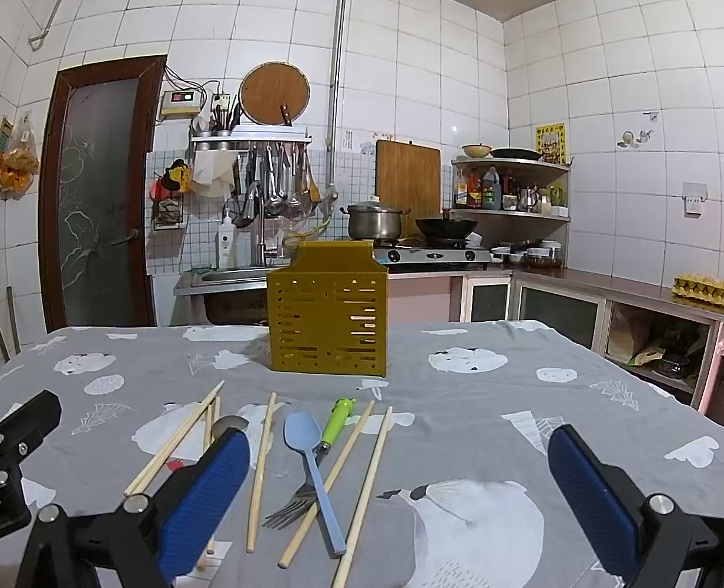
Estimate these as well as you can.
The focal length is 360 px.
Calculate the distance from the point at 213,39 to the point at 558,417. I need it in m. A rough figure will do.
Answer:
approx. 2.1 m
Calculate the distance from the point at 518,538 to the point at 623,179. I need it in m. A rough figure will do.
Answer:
approx. 2.1 m
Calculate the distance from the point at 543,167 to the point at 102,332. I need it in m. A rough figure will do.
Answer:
approx. 2.2 m
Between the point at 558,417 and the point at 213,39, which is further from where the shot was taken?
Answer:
the point at 213,39
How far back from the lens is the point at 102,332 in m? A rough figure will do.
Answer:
approx. 0.6 m
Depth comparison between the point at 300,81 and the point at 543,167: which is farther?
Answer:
the point at 543,167
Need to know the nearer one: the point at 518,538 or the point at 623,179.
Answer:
the point at 518,538
